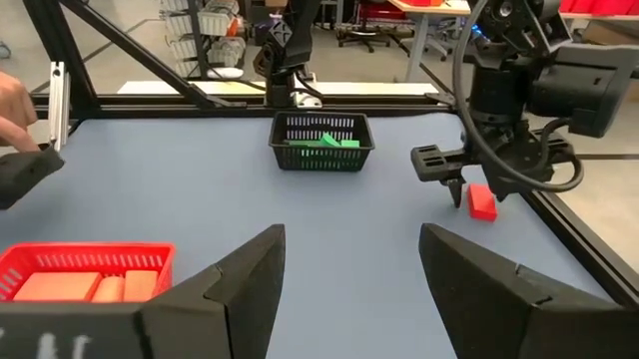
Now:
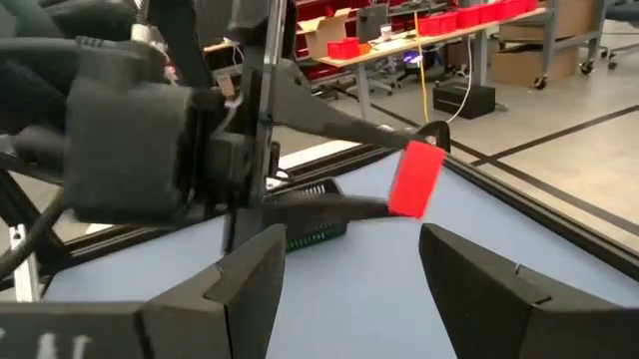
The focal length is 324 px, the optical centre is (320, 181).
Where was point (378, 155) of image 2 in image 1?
[415, 110]
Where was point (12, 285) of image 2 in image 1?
[46, 118]
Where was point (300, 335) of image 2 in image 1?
[292, 241]
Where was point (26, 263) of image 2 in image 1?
[61, 102]
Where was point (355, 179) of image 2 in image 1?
[382, 125]
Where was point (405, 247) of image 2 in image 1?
[411, 201]
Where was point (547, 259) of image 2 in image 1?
[538, 253]
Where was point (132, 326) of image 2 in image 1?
on the gripper
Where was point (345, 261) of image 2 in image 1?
[352, 195]
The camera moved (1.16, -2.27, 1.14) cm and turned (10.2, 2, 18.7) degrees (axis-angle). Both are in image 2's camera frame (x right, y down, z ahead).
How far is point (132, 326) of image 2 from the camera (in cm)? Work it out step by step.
Match in image 1: it moves with the camera, so can't triangulate
Depth ≈ 3.5 cm
